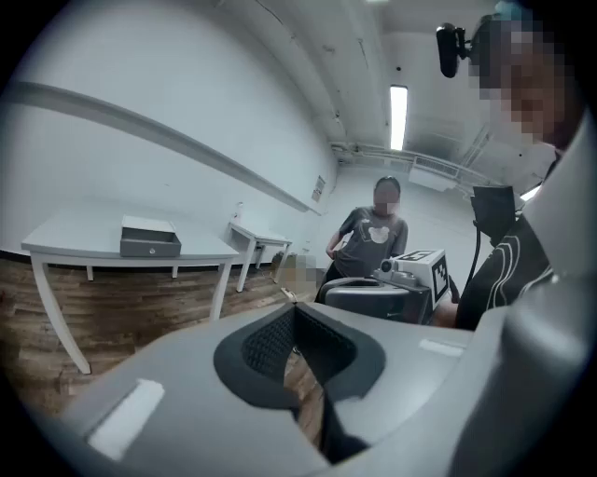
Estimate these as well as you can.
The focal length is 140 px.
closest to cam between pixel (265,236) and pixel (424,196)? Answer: Between pixel (265,236) and pixel (424,196), the one closer to the camera is pixel (265,236).
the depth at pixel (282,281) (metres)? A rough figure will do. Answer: By my estimate, pixel (282,281) is 2.3 m from the camera.
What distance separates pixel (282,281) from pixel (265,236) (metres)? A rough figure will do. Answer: The real-world distance between pixel (282,281) and pixel (265,236) is approximately 1.0 m.
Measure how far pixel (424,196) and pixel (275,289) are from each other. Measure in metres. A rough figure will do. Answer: The actual distance between pixel (424,196) and pixel (275,289) is close to 3.6 m.
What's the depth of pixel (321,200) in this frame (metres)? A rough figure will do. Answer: By my estimate, pixel (321,200) is 3.2 m from the camera.
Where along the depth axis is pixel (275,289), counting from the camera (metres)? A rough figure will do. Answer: The camera sees pixel (275,289) at a depth of 2.0 m.
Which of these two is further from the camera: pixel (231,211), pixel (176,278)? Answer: Between pixel (231,211) and pixel (176,278), the object deeper in the scene is pixel (231,211).
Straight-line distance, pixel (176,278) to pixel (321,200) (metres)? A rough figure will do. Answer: A straight line from pixel (176,278) to pixel (321,200) would be 3.1 m long.
